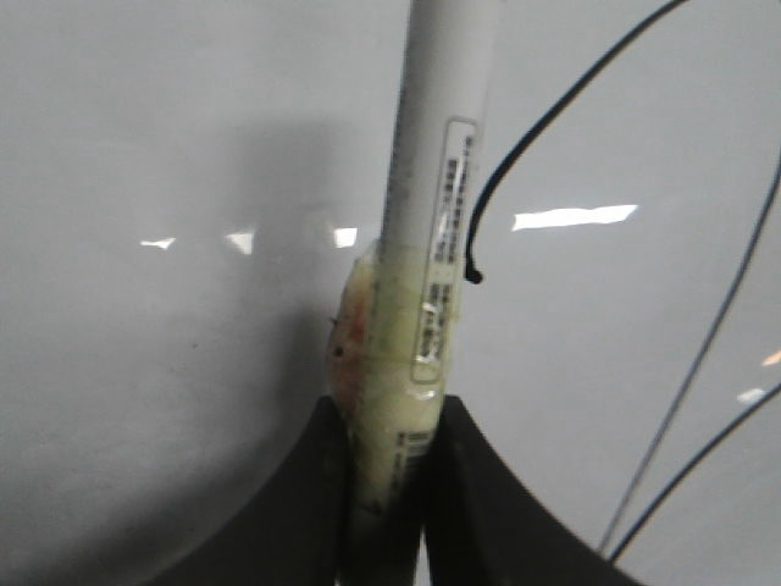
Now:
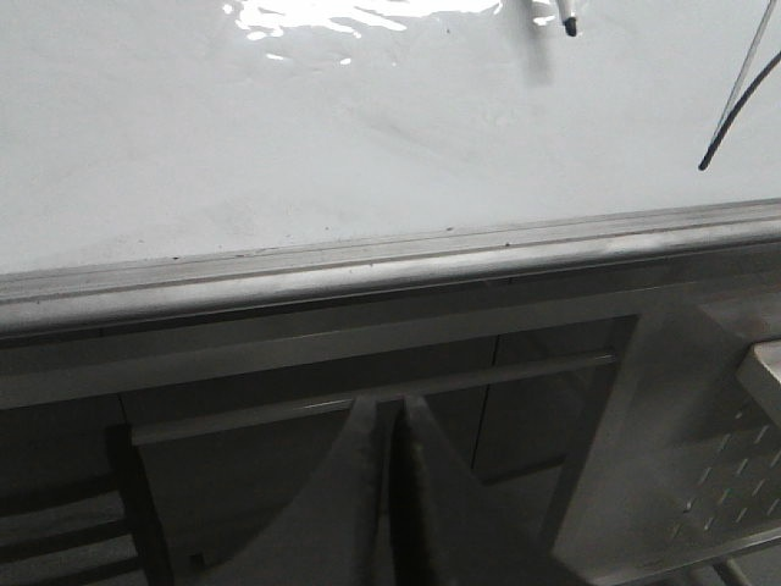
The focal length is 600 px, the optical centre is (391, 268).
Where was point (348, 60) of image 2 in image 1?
out of view
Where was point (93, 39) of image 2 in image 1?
out of view
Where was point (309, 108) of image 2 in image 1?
out of view
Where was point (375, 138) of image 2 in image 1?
out of view
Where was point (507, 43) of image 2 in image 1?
out of view
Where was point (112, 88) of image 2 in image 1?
out of view
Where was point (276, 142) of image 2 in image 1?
out of view
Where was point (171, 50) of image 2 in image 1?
out of view
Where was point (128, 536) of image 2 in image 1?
out of view
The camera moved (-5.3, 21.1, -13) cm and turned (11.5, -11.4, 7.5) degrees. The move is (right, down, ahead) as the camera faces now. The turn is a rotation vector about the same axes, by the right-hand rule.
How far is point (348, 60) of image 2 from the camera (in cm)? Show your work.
In image 1: out of view, so can't triangulate
Estimated depth ≈ 24.1 cm
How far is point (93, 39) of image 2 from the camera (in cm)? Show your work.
In image 1: out of view, so can't triangulate
Estimated depth ≈ 21.6 cm
